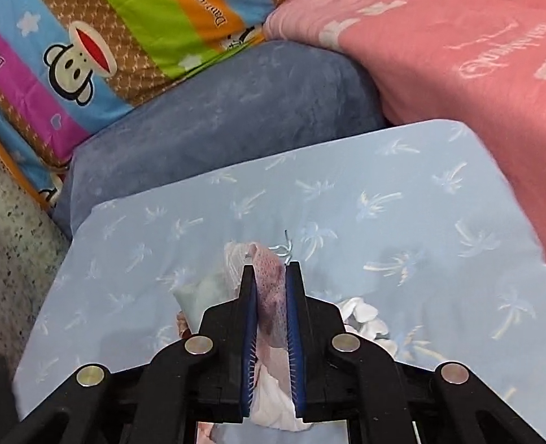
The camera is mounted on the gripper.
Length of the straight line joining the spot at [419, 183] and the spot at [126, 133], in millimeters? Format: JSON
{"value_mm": 731}
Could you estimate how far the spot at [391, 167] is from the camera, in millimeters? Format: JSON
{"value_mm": 410}
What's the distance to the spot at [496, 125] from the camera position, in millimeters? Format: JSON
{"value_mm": 389}
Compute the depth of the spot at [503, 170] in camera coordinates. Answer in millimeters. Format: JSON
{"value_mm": 414}
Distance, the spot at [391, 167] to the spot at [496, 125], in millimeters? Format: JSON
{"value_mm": 168}
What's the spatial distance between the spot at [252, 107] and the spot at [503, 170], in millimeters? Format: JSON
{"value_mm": 495}
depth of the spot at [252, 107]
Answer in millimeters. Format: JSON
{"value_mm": 695}
